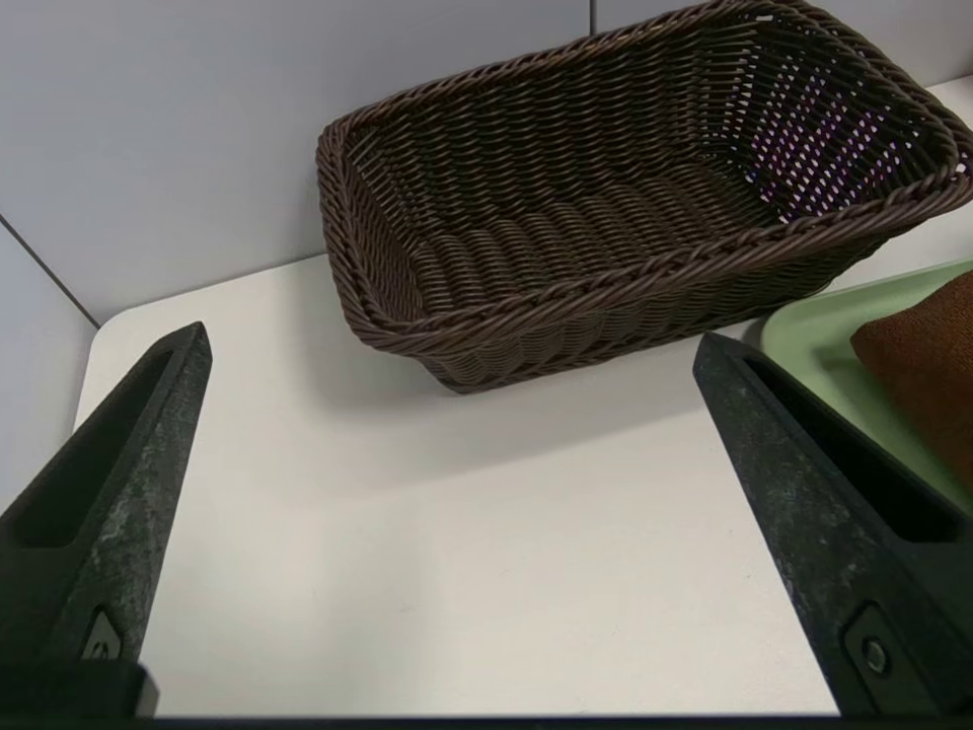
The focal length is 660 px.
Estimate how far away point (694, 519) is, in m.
0.313
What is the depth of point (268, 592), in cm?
34.4
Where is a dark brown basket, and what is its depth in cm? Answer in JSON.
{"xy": [623, 204], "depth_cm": 43.7}
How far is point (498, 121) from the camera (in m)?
0.413
